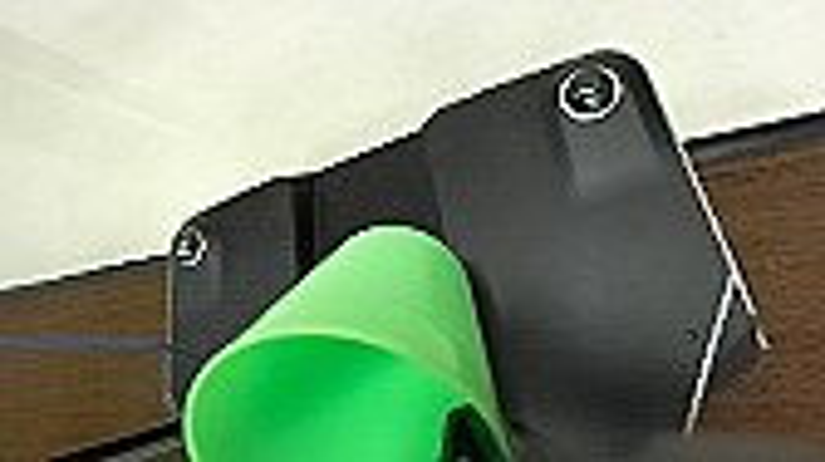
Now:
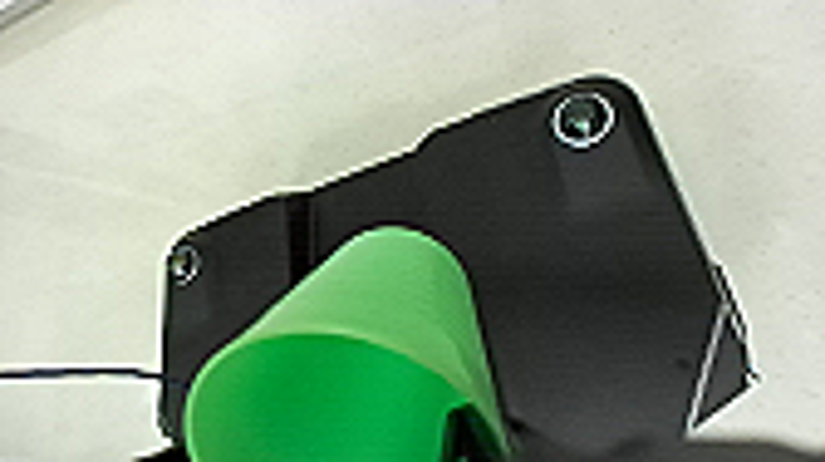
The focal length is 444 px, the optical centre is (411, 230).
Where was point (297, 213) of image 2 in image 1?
[302, 195]
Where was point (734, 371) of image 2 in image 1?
[742, 348]
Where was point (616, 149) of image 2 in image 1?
[622, 122]
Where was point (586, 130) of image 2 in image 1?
[592, 105]
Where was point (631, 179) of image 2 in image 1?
[637, 155]
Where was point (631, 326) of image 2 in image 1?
[635, 305]
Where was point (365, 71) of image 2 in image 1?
[372, 54]
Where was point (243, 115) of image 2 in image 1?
[250, 100]
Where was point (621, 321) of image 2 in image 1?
[625, 300]
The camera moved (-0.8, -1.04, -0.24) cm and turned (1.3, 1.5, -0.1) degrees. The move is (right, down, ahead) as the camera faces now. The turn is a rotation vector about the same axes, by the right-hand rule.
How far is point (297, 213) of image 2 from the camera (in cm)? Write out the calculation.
Match in image 1: (302, 195)
Lens distortion: small
With the camera's turn undone = (302, 195) rotated by (-1.3, -1.5, 0.1) degrees = (290, 205)
Parallax in y = 205 - 213 = -8 px, too small to triangulate
Estimated depth ≈ 58.5 cm
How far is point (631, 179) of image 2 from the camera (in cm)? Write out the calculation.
Match in image 1: (637, 155)
Lens distortion: small
With the camera's turn undone = (637, 155) rotated by (-1.3, -1.5, 0.1) degrees = (622, 167)
Parallax in y = 167 - 179 = -12 px
Pixels from centre = 167 - 230 = -63 px
Depth = (focal length · move down - pixels from centre · move ahead) / parallax = (444 · (-1.04) - (-63) · (-0.24)) / (-12) = (-461.76 - 15.12) / (-12) = -476.88 / (-12) = 39.7 cm
